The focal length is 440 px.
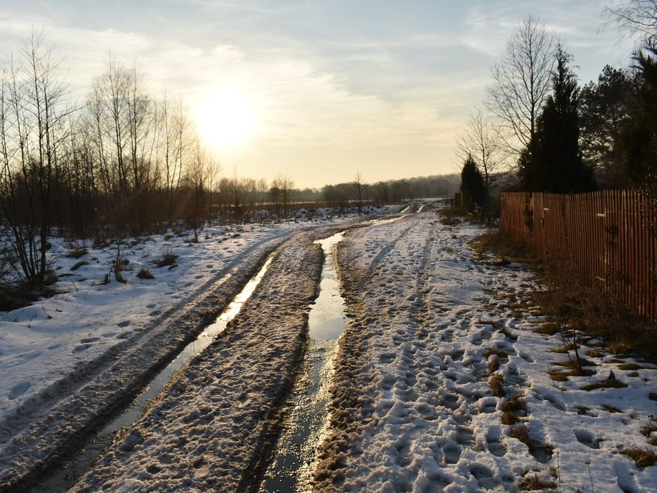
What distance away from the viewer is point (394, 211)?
46.7 metres

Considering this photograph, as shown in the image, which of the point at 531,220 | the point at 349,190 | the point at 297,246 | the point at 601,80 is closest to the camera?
the point at 531,220

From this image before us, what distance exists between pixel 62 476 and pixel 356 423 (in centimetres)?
259

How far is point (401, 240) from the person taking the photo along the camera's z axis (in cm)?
1760

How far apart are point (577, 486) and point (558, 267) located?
5.93 meters

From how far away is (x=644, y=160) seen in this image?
24.5 feet

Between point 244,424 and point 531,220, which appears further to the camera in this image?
point 531,220

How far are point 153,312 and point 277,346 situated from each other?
10.4 feet

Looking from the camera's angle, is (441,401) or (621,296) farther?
(621,296)

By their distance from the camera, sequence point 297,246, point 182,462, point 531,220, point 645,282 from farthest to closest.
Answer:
1. point 297,246
2. point 531,220
3. point 645,282
4. point 182,462

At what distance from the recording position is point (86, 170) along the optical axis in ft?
94.1

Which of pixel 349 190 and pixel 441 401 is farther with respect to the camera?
pixel 349 190

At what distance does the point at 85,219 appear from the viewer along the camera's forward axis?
27.8 metres

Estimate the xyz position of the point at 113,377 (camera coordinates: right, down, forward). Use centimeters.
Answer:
(-271, 165, 545)

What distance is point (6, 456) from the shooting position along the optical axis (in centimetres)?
383

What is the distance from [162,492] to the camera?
10.8 ft

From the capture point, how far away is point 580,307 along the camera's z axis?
7.21 metres

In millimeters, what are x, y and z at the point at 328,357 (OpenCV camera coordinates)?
(-5, 1526, 6073)

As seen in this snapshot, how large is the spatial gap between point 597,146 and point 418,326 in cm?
2853

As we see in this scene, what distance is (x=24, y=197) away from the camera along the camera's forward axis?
13.2 m

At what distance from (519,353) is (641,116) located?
236 inches

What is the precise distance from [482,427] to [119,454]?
3260 millimetres

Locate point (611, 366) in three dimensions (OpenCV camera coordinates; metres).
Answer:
(3.14, 1.34, 5.00)
